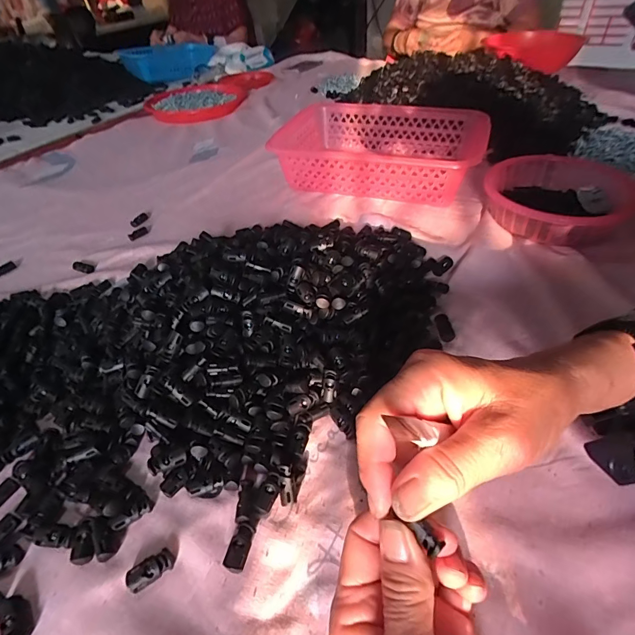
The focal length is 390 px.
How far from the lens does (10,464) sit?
31.0cm

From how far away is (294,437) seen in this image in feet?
1.002

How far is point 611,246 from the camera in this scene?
0.456 m

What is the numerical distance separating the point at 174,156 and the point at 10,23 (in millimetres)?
1653

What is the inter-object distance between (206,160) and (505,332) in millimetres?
603

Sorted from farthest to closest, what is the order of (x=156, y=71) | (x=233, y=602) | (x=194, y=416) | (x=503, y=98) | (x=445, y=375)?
(x=156, y=71) > (x=503, y=98) > (x=194, y=416) > (x=233, y=602) > (x=445, y=375)

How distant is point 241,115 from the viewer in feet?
2.939

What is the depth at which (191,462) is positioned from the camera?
0.294 m

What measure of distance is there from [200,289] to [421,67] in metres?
0.692

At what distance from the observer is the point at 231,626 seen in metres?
0.227

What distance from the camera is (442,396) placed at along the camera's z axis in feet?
0.656

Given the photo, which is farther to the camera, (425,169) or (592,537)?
(425,169)

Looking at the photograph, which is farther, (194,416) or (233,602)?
(194,416)

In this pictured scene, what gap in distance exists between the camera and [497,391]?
197 millimetres

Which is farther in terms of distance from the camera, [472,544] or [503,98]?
[503,98]

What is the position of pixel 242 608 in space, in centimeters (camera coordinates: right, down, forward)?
(-4.5, 17.4, 23.3)

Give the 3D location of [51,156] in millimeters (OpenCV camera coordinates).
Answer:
(-527, -318, 773)

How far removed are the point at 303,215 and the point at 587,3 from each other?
200.9 centimetres

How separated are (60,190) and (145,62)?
752mm

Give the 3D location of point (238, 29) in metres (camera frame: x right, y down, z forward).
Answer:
(-0.279, -1.015, 1.375)

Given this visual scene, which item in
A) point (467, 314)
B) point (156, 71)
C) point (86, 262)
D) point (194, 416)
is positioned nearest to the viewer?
point (194, 416)

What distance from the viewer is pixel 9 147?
81.8 centimetres

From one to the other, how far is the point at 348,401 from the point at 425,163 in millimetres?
340
